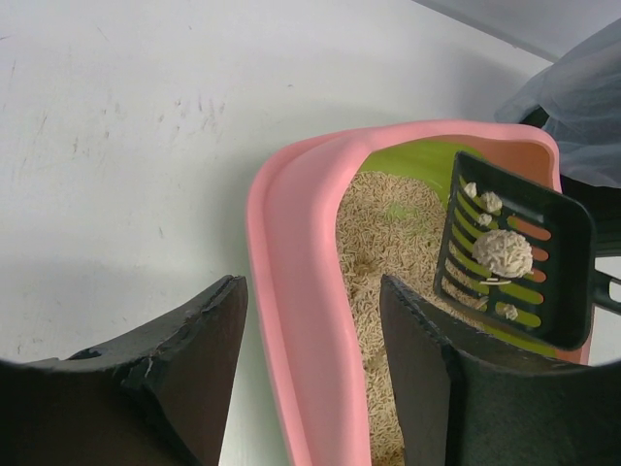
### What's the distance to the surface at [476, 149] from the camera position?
33.6 centimetres

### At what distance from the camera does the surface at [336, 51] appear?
43.1 centimetres

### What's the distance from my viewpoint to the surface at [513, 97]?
42.0 centimetres

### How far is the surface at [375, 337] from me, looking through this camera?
35.2 centimetres

